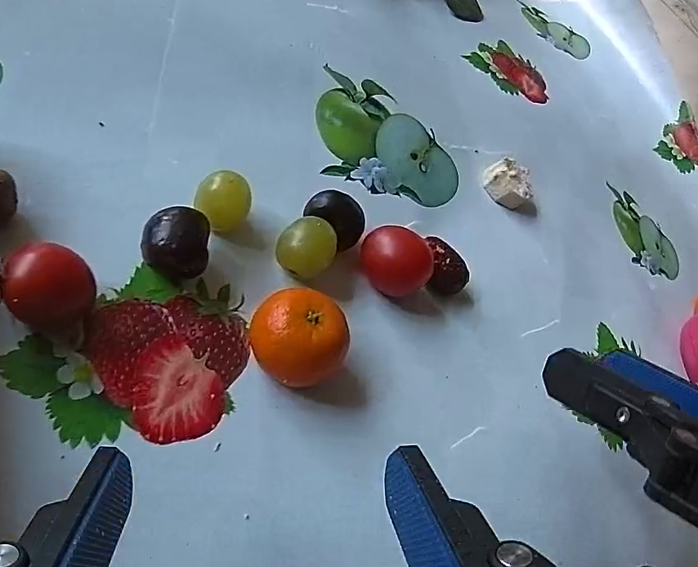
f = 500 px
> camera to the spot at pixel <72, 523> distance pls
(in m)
0.074 m, roughly.
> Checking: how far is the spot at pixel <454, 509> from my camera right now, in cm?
That's 9.1 cm.
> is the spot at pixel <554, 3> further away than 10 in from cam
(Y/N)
Y
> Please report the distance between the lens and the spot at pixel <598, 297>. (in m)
Around 0.296 m.
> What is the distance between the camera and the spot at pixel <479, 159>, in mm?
306 mm.
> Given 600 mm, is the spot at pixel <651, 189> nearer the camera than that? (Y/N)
Y
